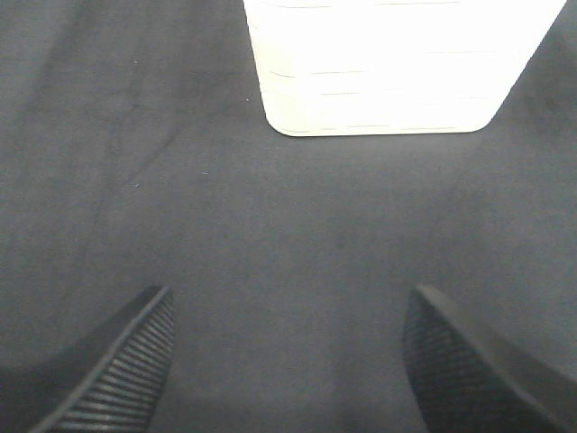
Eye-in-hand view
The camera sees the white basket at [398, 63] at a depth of 344 mm.
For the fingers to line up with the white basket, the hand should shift 88 mm right.
